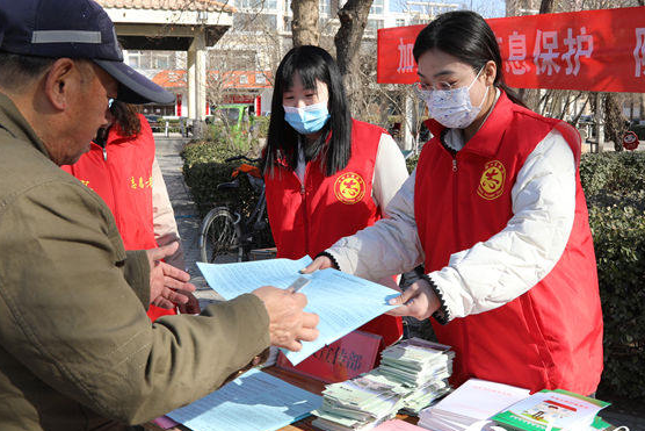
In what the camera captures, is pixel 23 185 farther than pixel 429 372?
No

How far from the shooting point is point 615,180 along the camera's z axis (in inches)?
422

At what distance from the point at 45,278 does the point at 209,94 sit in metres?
36.8

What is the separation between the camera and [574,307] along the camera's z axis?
1850 millimetres

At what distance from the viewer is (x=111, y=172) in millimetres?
2879

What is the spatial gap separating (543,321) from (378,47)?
6679mm

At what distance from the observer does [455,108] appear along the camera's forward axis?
6.69 ft

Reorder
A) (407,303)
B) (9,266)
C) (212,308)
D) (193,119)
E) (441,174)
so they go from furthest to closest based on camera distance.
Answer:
1. (193,119)
2. (441,174)
3. (407,303)
4. (212,308)
5. (9,266)

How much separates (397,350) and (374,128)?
1170 millimetres

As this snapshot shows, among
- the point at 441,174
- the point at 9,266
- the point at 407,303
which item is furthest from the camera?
the point at 441,174

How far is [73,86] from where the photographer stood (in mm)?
1301

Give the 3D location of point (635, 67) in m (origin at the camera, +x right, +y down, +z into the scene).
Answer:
(2.42, -1.14, 5.01)

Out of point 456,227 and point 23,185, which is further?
point 456,227

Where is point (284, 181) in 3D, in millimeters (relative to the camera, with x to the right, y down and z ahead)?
(-157, -144, 2854)

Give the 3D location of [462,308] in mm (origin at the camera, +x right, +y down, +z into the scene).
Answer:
(358, 236, 1720)

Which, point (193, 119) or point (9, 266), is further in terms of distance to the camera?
point (193, 119)

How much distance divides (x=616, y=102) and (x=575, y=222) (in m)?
13.5

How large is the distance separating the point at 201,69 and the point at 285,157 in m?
18.9

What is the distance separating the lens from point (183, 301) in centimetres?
215

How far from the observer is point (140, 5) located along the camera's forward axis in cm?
1837

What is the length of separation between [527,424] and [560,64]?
4942 mm

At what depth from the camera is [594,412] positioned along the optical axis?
1.64 meters

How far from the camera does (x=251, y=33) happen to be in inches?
1397
